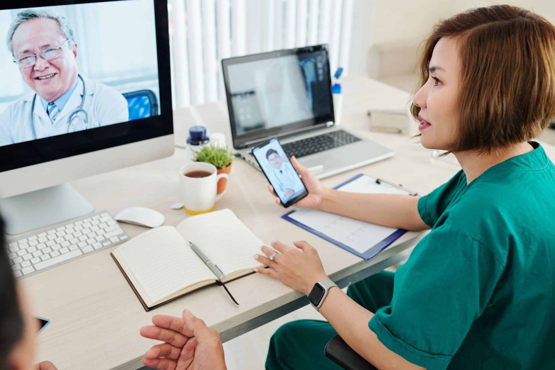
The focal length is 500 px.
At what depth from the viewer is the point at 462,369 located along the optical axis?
91cm

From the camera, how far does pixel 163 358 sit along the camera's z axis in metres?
0.86

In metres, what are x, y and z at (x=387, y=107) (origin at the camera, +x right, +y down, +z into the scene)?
(0.43, -0.30, 1.92)

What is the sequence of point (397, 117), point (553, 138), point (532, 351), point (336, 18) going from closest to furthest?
point (532, 351) → point (397, 117) → point (553, 138) → point (336, 18)

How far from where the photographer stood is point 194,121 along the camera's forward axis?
1737 mm

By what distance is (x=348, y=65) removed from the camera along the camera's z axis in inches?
141

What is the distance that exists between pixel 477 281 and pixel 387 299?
0.53 metres

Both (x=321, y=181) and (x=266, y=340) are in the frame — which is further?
(x=266, y=340)

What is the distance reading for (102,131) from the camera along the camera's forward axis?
3.84ft

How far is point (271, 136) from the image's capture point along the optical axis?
61.4 inches

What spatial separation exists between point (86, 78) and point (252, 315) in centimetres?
64

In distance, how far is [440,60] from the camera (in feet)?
2.97

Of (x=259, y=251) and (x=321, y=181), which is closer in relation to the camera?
(x=259, y=251)

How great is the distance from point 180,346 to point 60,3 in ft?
2.42

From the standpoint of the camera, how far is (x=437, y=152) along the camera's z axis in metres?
1.57

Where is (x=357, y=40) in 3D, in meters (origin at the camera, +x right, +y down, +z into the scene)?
(0.56, -1.00, 3.45)

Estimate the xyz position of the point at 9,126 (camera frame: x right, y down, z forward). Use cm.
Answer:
(-57, -12, 105)

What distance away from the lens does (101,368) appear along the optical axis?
80cm

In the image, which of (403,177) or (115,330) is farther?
(403,177)

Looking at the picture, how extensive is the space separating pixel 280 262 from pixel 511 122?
50 cm

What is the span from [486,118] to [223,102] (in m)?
1.22

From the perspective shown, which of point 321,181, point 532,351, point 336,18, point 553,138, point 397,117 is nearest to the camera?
point 532,351

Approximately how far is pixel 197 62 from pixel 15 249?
2.03 m
